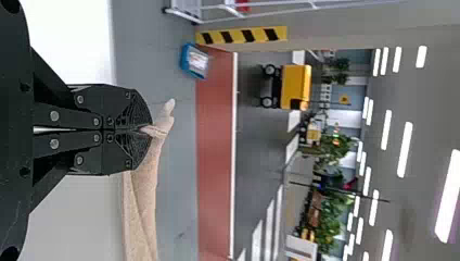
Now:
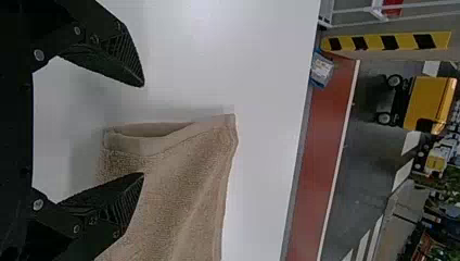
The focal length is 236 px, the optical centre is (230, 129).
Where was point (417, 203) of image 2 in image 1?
[307, 169]
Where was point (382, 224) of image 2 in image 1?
[284, 193]
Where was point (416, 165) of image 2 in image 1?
[301, 139]
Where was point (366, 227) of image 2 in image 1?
[269, 198]
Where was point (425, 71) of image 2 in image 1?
[294, 60]
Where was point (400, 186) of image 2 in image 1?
[292, 158]
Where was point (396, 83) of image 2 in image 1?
[271, 71]
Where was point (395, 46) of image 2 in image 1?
[252, 39]
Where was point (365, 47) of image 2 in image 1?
[230, 40]
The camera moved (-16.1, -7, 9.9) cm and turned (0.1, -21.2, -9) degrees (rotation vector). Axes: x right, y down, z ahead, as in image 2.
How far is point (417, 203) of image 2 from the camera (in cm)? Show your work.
Same point in image 1: (307, 169)
Lens distortion: small
Without the rotation = (307, 169) rotated by (-0.1, 21.2, 9) degrees = (413, 200)
Shift in x = 413 - 417 = -4 px, too small to triangulate
Depth: about 776.7 cm
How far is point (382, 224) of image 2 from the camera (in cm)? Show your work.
Same point in image 1: (284, 193)
Lens distortion: small
Without the rotation = (284, 193) rotated by (-0.1, 21.2, 9) degrees = (376, 221)
Shift in x = 376 - 382 = -6 px, too small to triangulate
Depth: about 548.7 cm
